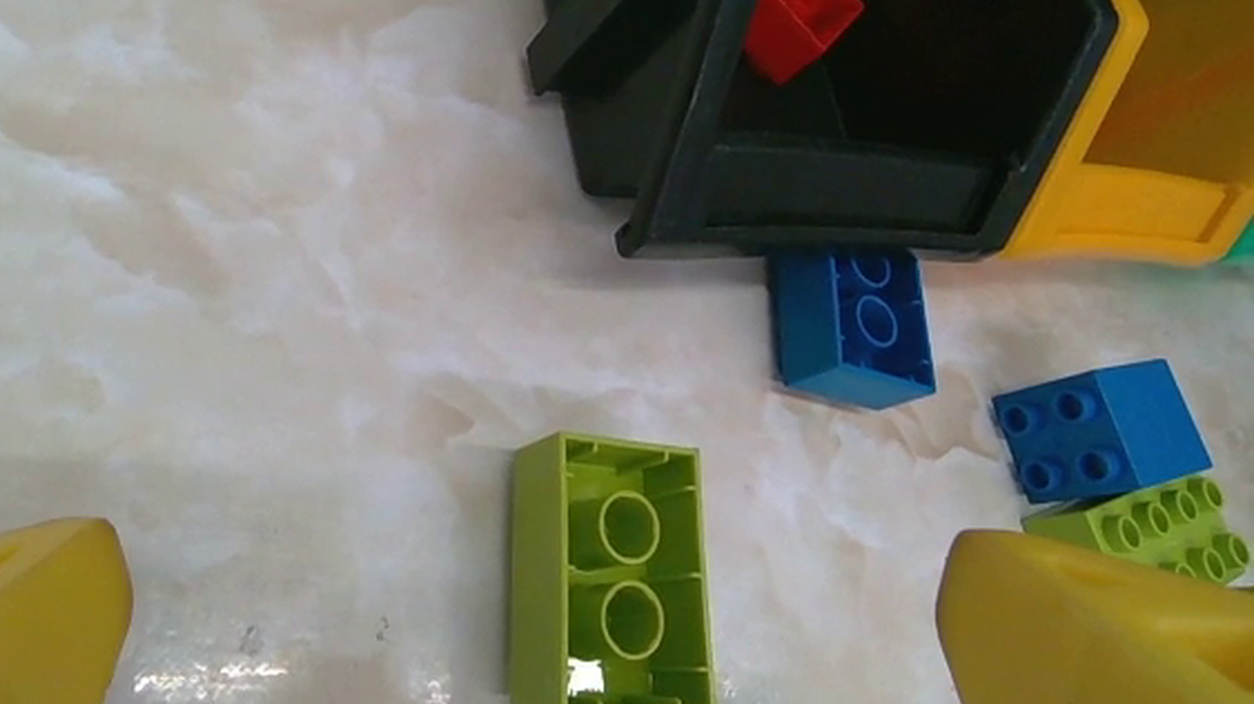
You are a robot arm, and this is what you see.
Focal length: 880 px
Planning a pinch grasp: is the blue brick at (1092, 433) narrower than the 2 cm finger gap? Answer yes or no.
No
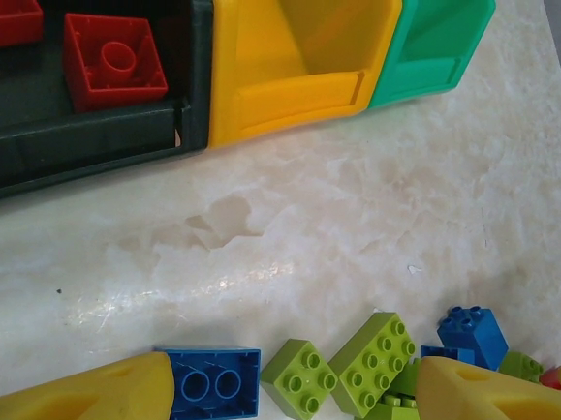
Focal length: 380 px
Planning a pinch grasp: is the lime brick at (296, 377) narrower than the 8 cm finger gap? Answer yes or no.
Yes
